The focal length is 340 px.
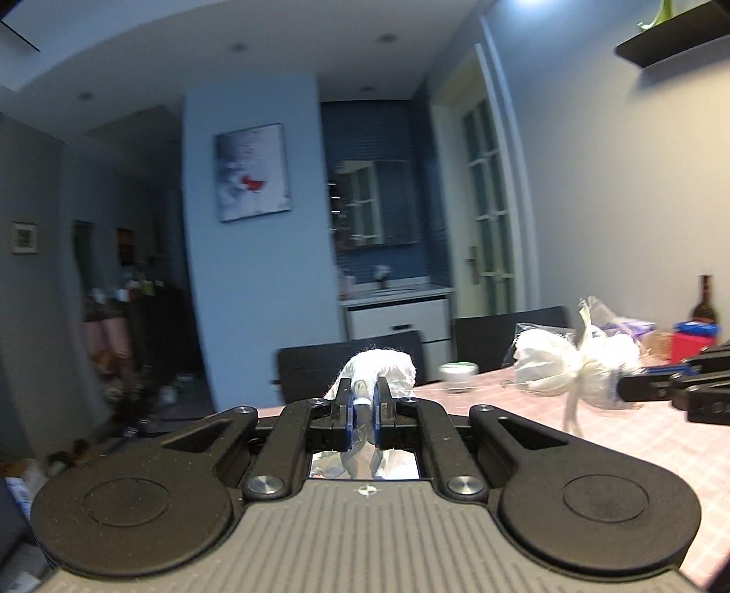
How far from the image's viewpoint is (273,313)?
6.520 ft

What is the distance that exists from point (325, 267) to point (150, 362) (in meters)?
1.839

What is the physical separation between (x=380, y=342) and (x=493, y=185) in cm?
128.1

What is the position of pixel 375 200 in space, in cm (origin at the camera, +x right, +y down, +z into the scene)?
(4.6, -79.8, 251.6)

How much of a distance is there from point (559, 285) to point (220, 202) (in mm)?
1827

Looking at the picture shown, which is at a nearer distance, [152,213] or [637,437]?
[637,437]

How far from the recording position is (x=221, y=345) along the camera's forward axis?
1.963 metres

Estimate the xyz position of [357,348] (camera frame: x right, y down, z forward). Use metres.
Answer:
(-0.030, 0.113, 0.892)

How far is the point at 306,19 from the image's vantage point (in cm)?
123.6

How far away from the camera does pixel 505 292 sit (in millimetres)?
1796

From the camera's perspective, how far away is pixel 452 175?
6.761 feet

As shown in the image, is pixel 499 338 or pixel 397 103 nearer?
pixel 499 338

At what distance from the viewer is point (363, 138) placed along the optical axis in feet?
7.964

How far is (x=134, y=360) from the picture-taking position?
2.351m

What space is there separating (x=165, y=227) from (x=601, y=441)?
13.818 ft

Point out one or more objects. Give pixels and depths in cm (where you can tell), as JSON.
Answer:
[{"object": "crumpled white tissue sheet", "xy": [380, 365]}, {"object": "bag", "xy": [575, 367], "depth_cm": 19.8}, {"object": "dark bottle", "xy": [704, 304]}, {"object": "red box", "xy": [692, 345]}, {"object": "small round tin", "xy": [458, 370], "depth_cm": 32.5}]

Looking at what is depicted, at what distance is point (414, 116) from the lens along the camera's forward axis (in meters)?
2.318

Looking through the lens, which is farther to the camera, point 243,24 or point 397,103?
point 397,103
